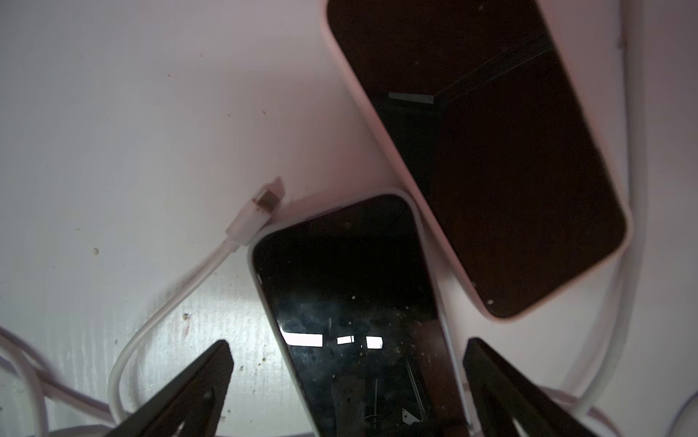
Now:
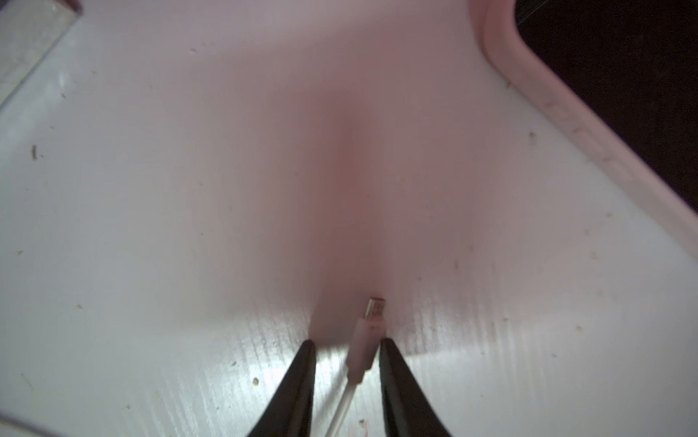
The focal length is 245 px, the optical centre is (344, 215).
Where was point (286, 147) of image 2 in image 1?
[169, 54]
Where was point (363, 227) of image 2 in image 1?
[223, 146]
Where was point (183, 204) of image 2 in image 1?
[63, 71]
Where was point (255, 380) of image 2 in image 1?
[99, 254]
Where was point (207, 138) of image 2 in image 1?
[98, 21]
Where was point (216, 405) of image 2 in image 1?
[56, 267]
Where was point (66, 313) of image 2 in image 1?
out of view
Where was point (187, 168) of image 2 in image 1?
[74, 41]
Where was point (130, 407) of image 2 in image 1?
out of view
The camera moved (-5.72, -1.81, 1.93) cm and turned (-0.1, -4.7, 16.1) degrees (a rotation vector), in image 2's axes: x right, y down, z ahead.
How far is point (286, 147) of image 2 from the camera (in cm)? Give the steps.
In image 1: (169, 54)
Lens distortion: small, but non-square pixels can throw off triangulation
Depth ≈ 8.7 cm
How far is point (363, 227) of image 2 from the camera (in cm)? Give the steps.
In image 1: (223, 146)
Lens distortion: small
Corrected for the turn = (223, 146) rotated by (0.1, 4.7, -16.1) degrees = (233, 180)
Shift in x = 233 − 363 = -130 px
Pixels from centre = 233 − 344 = -111 px
Depth = (focal length × move right − pixels from centre × move ahead) / shift = (245 × (-5.72) − (-111) × 1.93) / (-130) = (-1401.4 − (-214.23)) / (-130) = -1187.17 / (-130) = 9.1 cm
